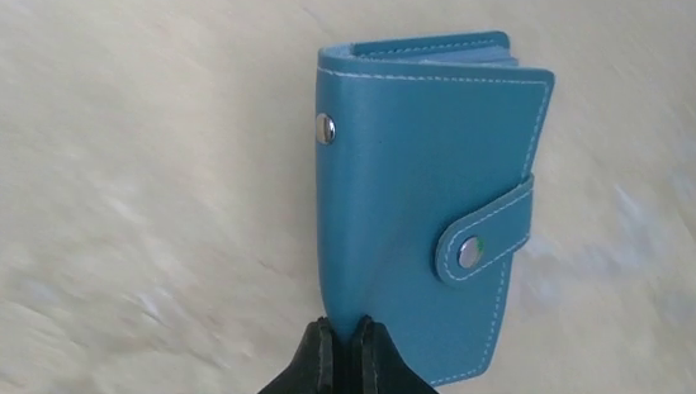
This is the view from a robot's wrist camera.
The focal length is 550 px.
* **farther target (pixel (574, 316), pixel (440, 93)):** pixel (574, 316)
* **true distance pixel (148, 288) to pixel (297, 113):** 7.5 cm
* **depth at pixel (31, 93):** 16.0 cm
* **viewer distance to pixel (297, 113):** 17.1 cm
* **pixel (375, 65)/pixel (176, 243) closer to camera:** pixel (375, 65)
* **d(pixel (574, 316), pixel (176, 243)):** 14.5 cm
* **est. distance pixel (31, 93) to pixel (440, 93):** 11.7 cm
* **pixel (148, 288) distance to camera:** 18.0 cm
